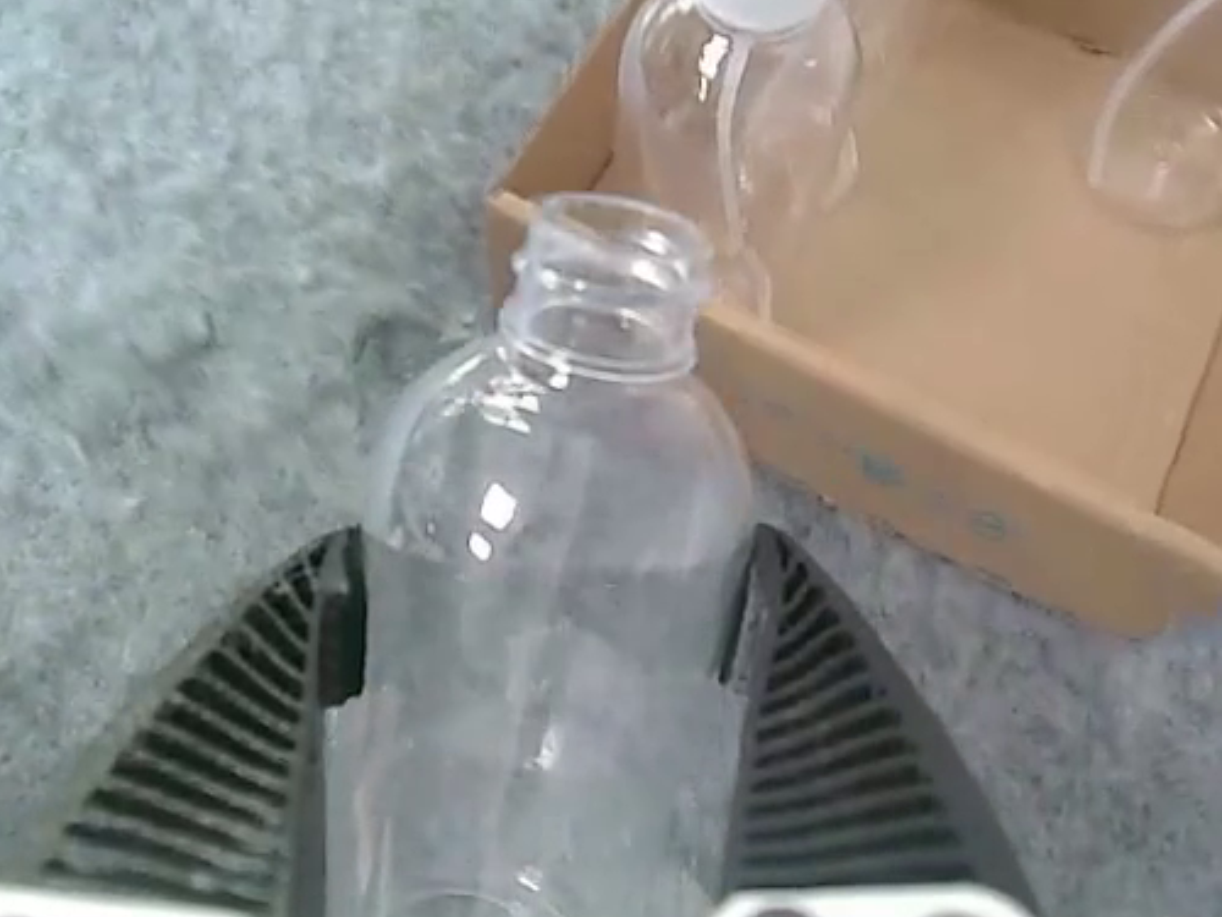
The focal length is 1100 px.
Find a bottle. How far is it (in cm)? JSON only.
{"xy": [741, 42], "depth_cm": 17.2}
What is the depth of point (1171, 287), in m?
0.270
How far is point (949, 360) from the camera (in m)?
0.261
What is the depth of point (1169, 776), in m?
0.225
